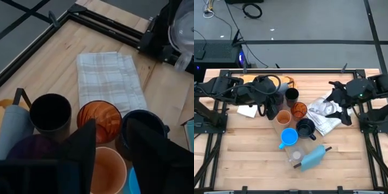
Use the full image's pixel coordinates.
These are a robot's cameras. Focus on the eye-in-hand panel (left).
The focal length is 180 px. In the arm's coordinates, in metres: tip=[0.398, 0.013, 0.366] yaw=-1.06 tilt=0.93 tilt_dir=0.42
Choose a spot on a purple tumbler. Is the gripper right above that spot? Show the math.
Purple tumbler: pixel (33, 148)
Going straight down, the gripper lands at: (85, 190)
Offset right in the image ≈ -0.093 m
Offset up in the image ≈ 0.042 m
Image right, in the arm's axes = (cos(yaw), sin(yaw)) = (cos(-1.06), sin(-1.06)) = (0.489, -0.872)
Image up, in the arm's axes = (-sin(yaw), cos(yaw)) = (0.872, 0.489)
Move = offset right × image right + offset up × image up = -0.093 × (0.489, -0.872) + 0.042 × (0.872, 0.489) = (-0.009, 0.102) m
Goal = tip + move = (0.398, 0.013) + (-0.009, 0.102) = (0.389, 0.115) m
Length of the move = √((-0.009)² + 0.102²) = 0.102 m
Lined up (within 0.02 m)? 0.102 ≥ 0.02, so no
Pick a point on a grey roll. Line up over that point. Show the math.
Grey roll: pixel (12, 129)
Going straight down, the gripper lands at: (85, 190)
Offset right in the image ≈ -0.135 m
Offset up in the image ≈ 0.074 m
Image right, in the arm's axes = (cos(yaw), sin(yaw)) = (cos(-1.06), sin(-1.06)) = (0.489, -0.872)
Image up, in the arm's axes = (-sin(yaw), cos(yaw)) = (0.872, 0.489)
Move = offset right × image right + offset up × image up = -0.135 × (0.489, -0.872) + 0.074 × (0.872, 0.489) = (-0.001, 0.154) m
Goal = tip + move = (0.398, 0.013) + (-0.001, 0.154) = (0.397, 0.167) m
Length of the move = √((-0.001)² + 0.154²) = 0.154 m
Lined up before the move (within 0.02 m)? 0.154 ≥ 0.02, so no
